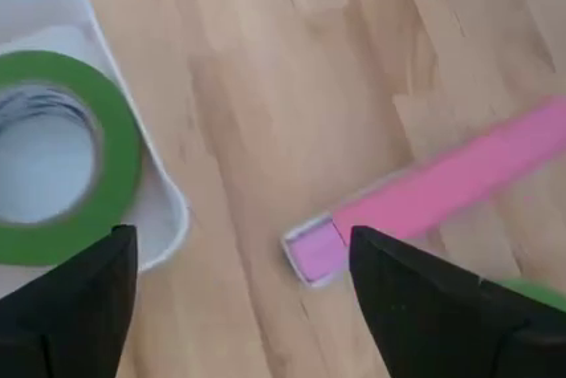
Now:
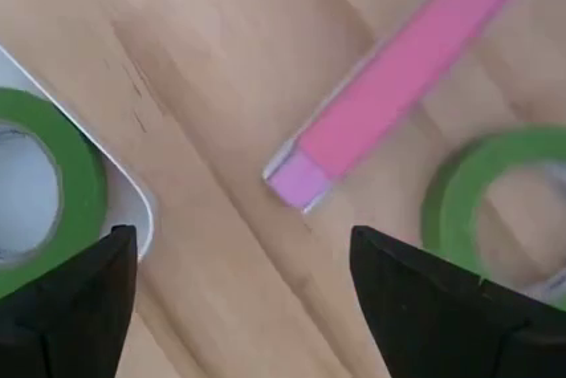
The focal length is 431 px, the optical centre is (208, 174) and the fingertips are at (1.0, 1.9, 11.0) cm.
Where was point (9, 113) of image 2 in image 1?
[79, 87]
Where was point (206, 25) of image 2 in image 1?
[271, 91]
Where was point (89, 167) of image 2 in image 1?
[131, 163]
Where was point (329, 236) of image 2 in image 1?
[322, 327]
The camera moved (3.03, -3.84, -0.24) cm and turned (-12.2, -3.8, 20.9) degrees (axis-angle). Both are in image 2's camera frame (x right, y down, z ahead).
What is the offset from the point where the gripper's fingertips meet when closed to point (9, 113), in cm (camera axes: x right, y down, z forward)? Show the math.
In image 1: (79, 87)
Lens distortion: small
Without the rotation = (79, 87) rotated by (12.2, 3.8, -20.9) degrees = (63, 41)
Shift in y = 41 - 113 = -72 px
Pixels from centre = 41 - 174 = -133 px
Depth = (focal length * move down - pixels from centre * move ahead) / shift = (431 * (-3.84) - (-133) * (-0.24)) / (-72) = (-1655.04 - 31.92) / (-72) = -1686.96 / (-72) = 23.4 cm
Right of the camera = (x - centre x) * depth / focal length = (9 - 208) * 23.4 / 431 = -10.8 cm
Down from the camera = (y - centre y) * depth / focal length = (113 - 174) * 23.4 / 431 = -3.3 cm
Offset = (right, down, depth) - fingertips = (-10.8, -3.3, 23.4) - (1.0, 1.9, 11.0) = (-11.8, -5.2, 12.4) cm
Between the fingers? no
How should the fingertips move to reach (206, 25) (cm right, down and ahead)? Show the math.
In image 1: (271, 91)
Lens distortion: small
Without the rotation = (271, 91) rotated by (12.2, 3.8, -20.9) degrees = (251, -34)
Shift in y = -34 - 25 = -59 px
Pixels from centre = -34 - 174 = -208 px
Depth = (focal length * move down - pixels from centre * move ahead) / shift = (431 * (-3.84) - (-208) * (-0.24)) / (-59) = (-1655.04 - 49.92) / (-59) = -1704.96 / (-59) = 28.9 cm
Right of the camera = (x - centre x) * depth / focal length = (206 - 208) * 28.9 / 431 = -0.1 cm
Down from the camera = (y - centre y) * depth / focal length = (25 - 174) * 28.9 / 431 = -10.0 cm
Offset = (right, down, depth) - fingertips = (-0.1, -10.0, 28.9) - (1.0, 1.9, 11.0) = (-1.1, -11.9, 17.9) cm
Between the fingers? no
